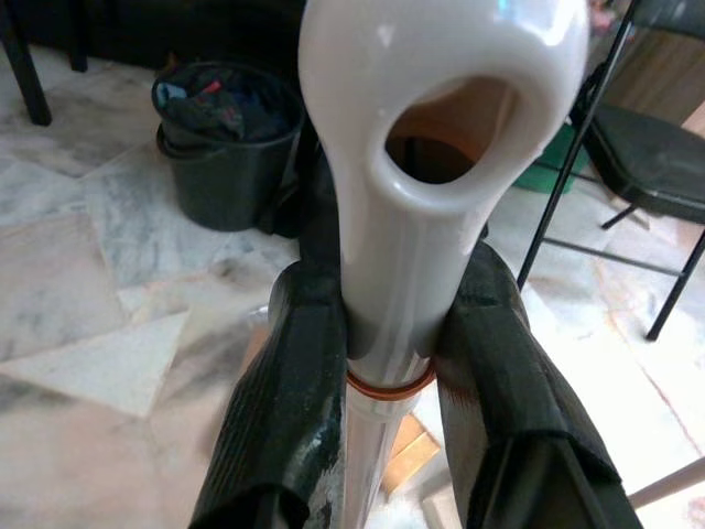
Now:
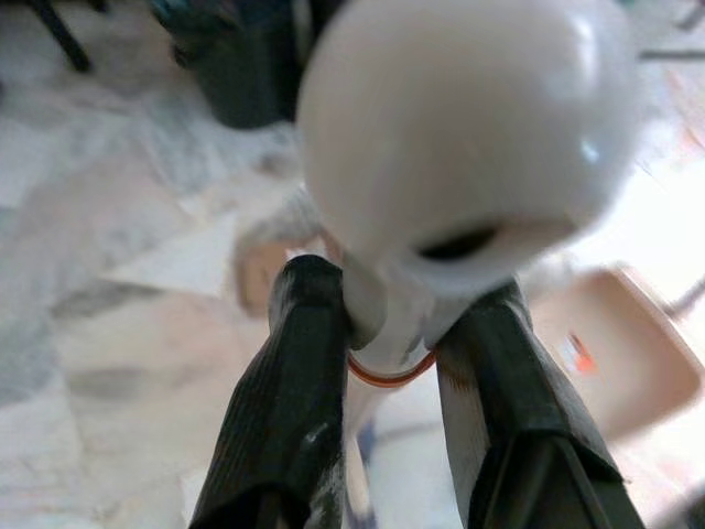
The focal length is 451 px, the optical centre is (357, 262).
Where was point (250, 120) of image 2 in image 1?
[220, 222]
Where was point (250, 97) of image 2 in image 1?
[229, 201]
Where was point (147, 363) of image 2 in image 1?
[21, 497]
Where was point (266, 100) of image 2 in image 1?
[243, 207]
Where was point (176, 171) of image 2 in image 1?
[123, 256]
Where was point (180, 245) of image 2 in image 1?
[107, 344]
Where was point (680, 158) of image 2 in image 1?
[607, 344]
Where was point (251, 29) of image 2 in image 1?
[254, 142]
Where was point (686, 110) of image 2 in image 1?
[610, 301]
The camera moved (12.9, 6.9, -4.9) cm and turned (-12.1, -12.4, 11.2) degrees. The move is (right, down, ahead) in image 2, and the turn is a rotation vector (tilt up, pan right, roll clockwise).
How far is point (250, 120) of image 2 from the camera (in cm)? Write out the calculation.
Same point in image 1: (220, 222)
Lens distortion: small
Corrected for the turn = (220, 222) rotated by (12.1, 12.4, -11.2) degrees = (304, 145)
Parallax in x = 304 - 250 = 54 px
Pixels from centre = 304 - 357 = -53 px
Depth = (focal length · move right - pixels from centre · move ahead) / parallax = (451 · 12.9 - (-53) · (-4.9)) / 54 = (5817.9 - 259.7) / 54 = 5558.2 / 54 = 102.9 cm
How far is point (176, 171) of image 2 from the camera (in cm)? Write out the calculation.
Same point in image 1: (123, 256)
Lens distortion: small
Corrected for the turn = (123, 256) rotated by (12.1, 12.4, -11.2) degrees = (227, 198)
Parallax in x = 227 - 176 = 51 px
Pixels from centre = 227 - 357 = -130 px
Depth = (focal length · move right - pixels from centre · move ahead) / parallax = (451 · 12.9 - (-130) · (-4.9)) / 51 = (5817.9 - 637) / 51 = 5180.9 / 51 = 101.6 cm
